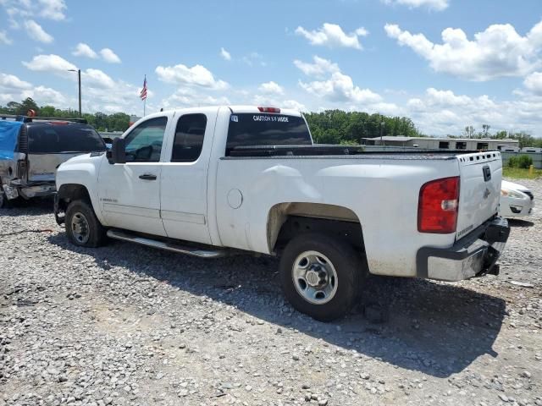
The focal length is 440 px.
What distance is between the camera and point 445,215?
3.42 meters

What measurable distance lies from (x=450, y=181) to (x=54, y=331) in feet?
11.8

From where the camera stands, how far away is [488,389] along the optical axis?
3078 mm

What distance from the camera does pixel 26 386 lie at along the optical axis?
3.12 m

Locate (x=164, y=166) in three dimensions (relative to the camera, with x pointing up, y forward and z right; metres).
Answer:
(0.44, 5.20, -1.26)

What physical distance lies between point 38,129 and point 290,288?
25.1ft

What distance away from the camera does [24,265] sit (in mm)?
5816

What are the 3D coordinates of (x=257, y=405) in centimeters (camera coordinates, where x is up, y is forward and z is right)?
(-135, 292, -9)

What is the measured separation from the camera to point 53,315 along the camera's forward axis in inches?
168

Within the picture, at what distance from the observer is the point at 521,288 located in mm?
5078

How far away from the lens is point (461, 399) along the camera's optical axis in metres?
2.96

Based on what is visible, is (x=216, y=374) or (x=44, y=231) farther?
(x=44, y=231)

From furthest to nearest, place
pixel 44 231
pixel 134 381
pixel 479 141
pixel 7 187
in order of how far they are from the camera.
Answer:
pixel 479 141
pixel 7 187
pixel 44 231
pixel 134 381

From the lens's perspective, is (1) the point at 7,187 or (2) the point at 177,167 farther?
(1) the point at 7,187

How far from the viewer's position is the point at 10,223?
8438 mm

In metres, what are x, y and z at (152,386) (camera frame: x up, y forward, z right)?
(-1.30, 3.12, -0.84)

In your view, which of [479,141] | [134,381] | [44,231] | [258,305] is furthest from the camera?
[479,141]

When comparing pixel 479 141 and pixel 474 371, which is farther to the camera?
pixel 479 141

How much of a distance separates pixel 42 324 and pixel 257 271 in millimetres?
2443

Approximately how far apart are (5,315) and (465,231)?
4333mm

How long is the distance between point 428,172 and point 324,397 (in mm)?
1826

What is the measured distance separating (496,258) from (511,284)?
5.07 feet

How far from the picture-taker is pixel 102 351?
3578 mm
